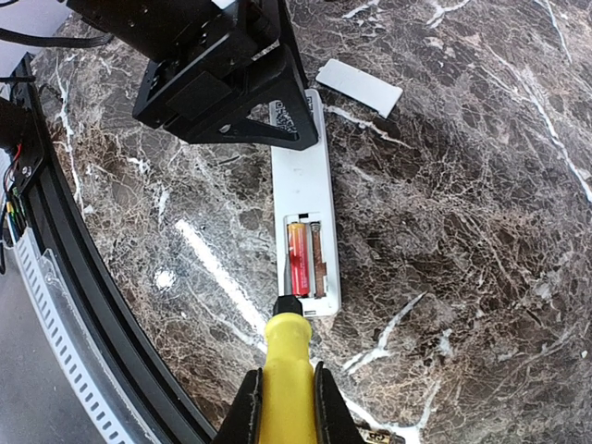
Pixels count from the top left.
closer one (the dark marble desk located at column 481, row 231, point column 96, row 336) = dark marble desk located at column 481, row 231
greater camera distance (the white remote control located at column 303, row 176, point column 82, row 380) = point column 82, row 380
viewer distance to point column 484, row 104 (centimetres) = 19.0
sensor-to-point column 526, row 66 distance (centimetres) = 18.4
